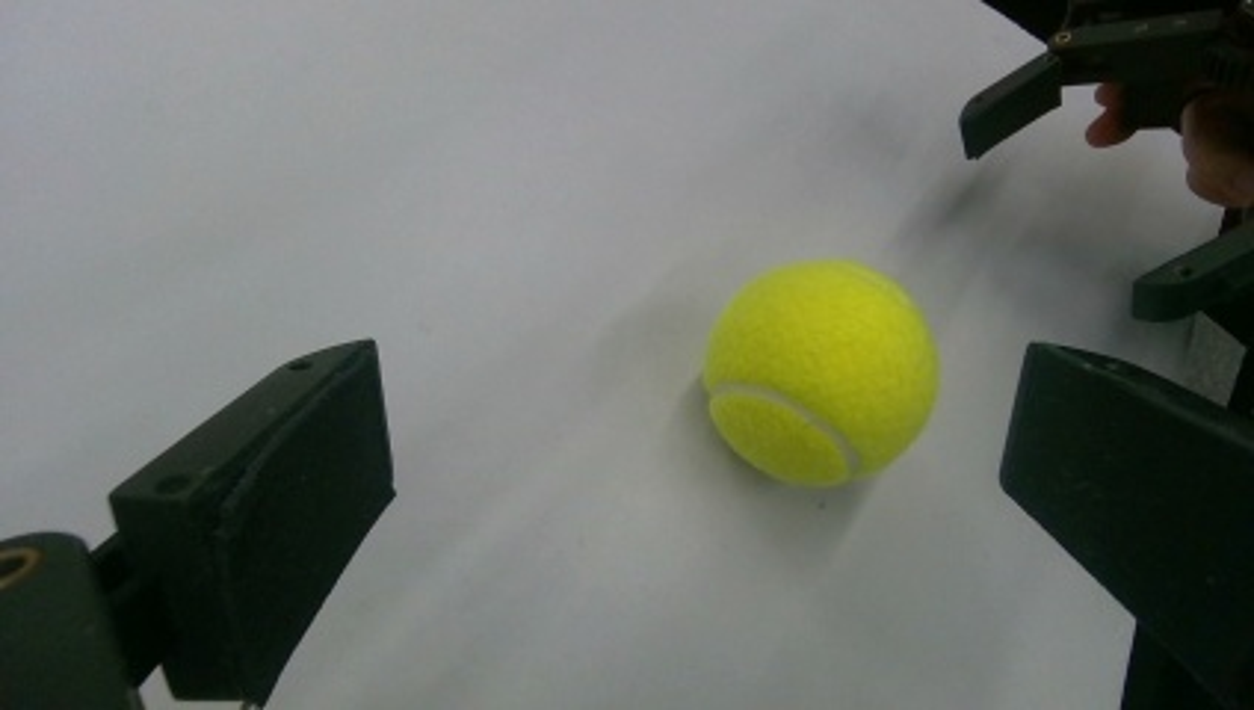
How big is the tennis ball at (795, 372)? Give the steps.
Actual size ≈ 6.1 cm
Opposite edges: (705, 372), (936, 372)
Size in pixels = 936 - 705 = 231 px
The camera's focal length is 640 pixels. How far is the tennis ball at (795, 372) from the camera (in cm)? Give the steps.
Depth = focal length × actual size / size in pixels = 640 × 6.1 / 231 = 16.9 cm
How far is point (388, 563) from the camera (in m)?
0.17
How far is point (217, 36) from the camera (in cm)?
22.9
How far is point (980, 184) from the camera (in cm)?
30.9
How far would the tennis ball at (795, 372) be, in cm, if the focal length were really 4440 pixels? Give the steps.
Depth = focal length × actual size / size in pixels = 4440 × 6.1 / 231 = 117.2 cm
